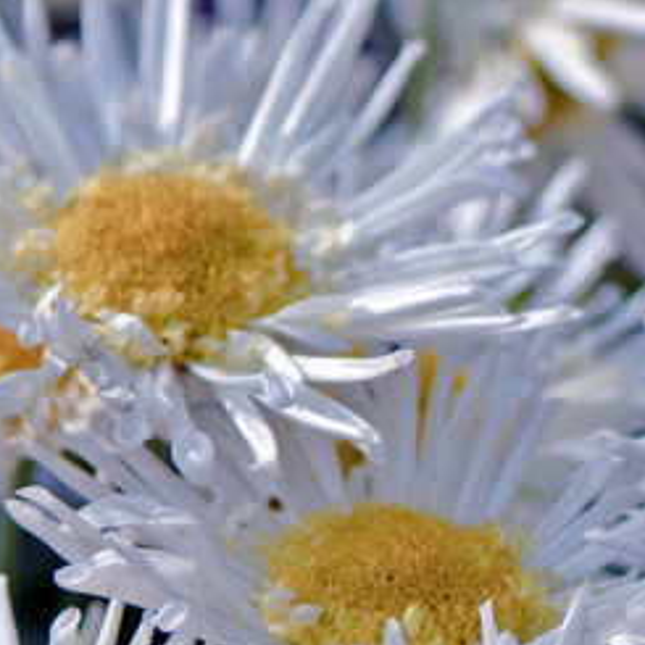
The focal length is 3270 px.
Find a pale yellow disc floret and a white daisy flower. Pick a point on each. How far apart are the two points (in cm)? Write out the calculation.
Pale yellow disc floret: at (398, 585), depth ≈ 20.1 cm
White daisy flower: at (169, 209), depth ≈ 21.2 cm
Difference across the image ≈ 2.9 cm
Depth difference = 21.2 − 20.1 = 1.1 cm
Total distance = √(difference across the image² + depth difference²) = √(2.9² + 1.1²) = 3.1 cm
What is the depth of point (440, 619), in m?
0.199
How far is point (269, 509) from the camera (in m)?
0.209
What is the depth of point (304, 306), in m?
0.209
